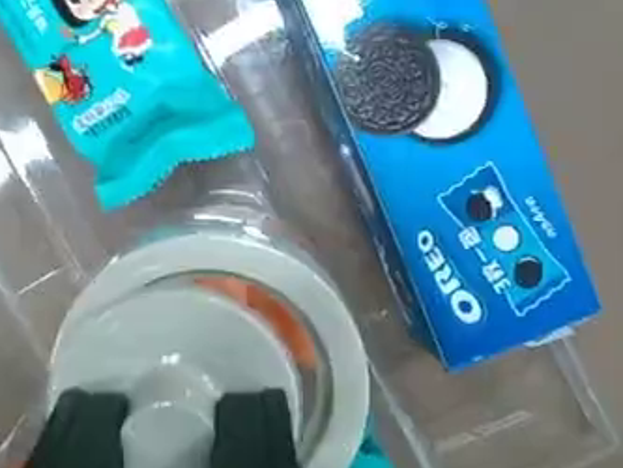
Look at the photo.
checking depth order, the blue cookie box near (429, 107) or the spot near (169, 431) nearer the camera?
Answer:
the spot near (169, 431)
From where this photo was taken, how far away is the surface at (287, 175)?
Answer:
34.4 cm
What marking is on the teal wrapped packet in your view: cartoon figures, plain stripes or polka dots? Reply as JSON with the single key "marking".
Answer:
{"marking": "cartoon figures"}
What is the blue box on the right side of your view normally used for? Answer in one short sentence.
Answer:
It is normally used to package and hold cookies.
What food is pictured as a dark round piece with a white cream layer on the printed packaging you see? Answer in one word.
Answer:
Cookie
